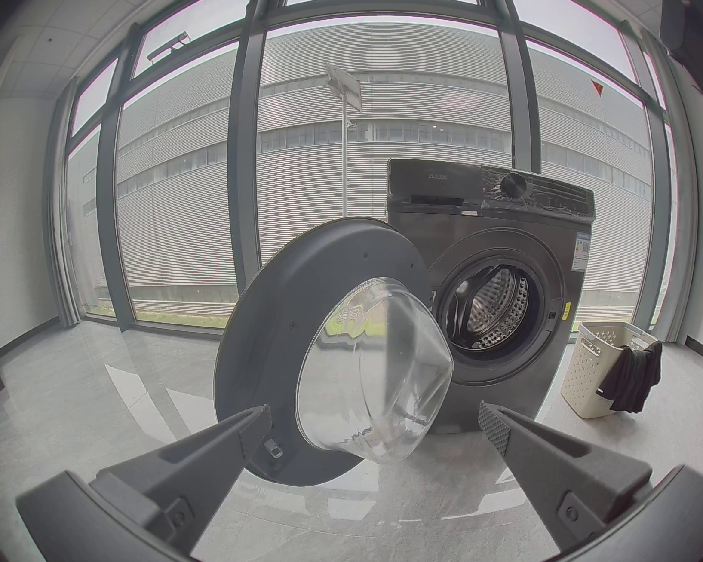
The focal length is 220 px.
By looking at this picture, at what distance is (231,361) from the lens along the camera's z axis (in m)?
0.195

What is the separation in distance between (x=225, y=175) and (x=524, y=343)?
1601 millimetres

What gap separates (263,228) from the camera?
1.209 m

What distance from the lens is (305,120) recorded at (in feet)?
3.403

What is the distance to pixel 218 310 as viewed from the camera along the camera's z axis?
138.4cm

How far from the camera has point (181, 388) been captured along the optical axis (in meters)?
0.873

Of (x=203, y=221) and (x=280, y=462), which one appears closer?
(x=280, y=462)

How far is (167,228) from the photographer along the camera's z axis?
1.291 metres

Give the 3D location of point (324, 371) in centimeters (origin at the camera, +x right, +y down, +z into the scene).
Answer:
(-3.2, 10.4, 24.5)

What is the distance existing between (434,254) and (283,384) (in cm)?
41.1

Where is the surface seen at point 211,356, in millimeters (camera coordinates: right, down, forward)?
(-839, 434, 1171)

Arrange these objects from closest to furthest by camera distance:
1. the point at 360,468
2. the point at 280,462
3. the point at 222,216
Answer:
the point at 280,462, the point at 360,468, the point at 222,216

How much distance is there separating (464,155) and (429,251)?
0.853 meters

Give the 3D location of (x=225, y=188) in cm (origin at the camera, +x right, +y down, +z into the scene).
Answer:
(-74.1, -54.6, 117.4)

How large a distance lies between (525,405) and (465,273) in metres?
0.554

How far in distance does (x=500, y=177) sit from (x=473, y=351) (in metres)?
0.488

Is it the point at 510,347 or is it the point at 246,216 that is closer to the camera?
the point at 510,347

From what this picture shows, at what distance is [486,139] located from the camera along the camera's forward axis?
93.3 centimetres

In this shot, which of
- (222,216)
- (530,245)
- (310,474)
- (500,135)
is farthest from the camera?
(222,216)

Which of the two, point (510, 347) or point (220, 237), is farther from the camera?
point (220, 237)

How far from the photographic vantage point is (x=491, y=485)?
16.17 inches

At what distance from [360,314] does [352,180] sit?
989 mm

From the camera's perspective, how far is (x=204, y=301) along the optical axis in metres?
1.382
